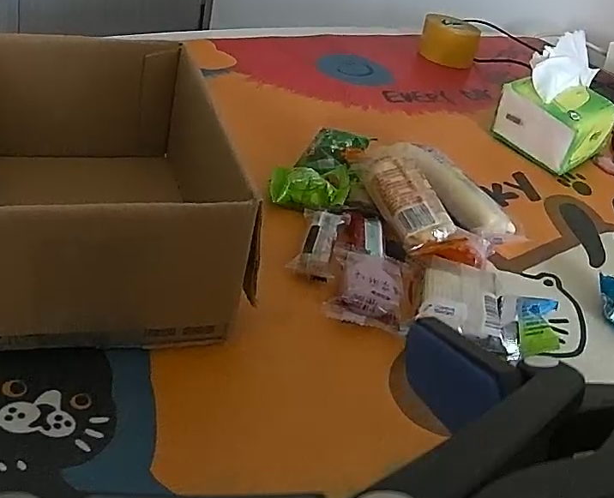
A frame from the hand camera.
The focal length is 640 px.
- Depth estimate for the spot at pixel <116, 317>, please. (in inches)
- approx. 12.3 in
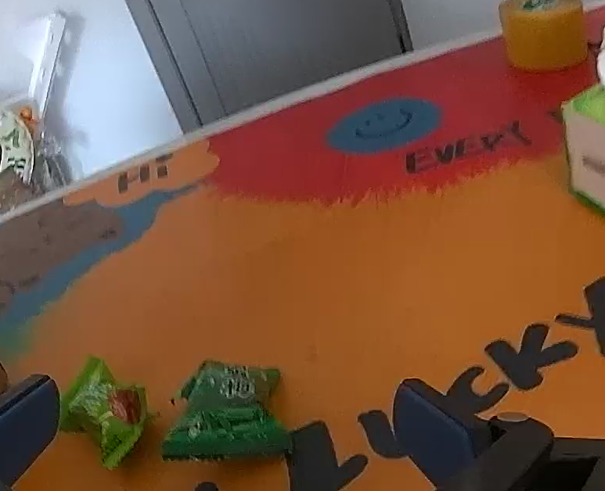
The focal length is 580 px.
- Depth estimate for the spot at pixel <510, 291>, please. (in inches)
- approx. 11.2 in
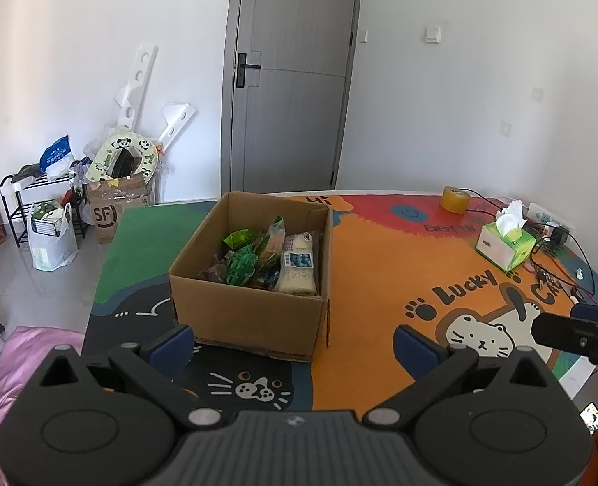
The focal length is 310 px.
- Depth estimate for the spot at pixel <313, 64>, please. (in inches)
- approx. 73.4 in
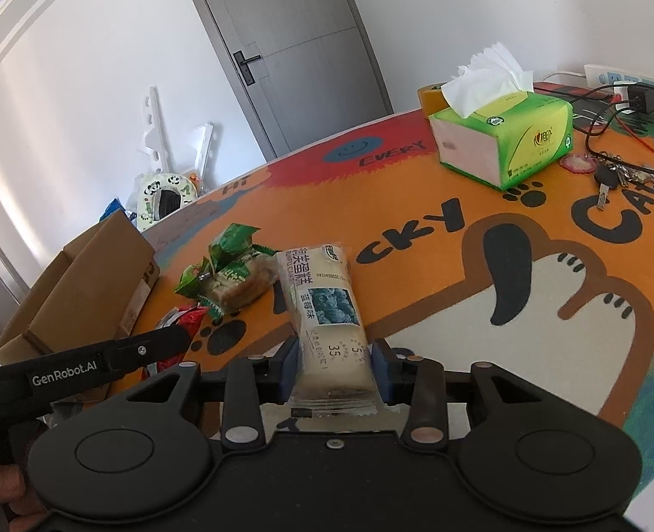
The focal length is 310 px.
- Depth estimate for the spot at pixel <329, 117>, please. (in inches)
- approx. 73.4 in
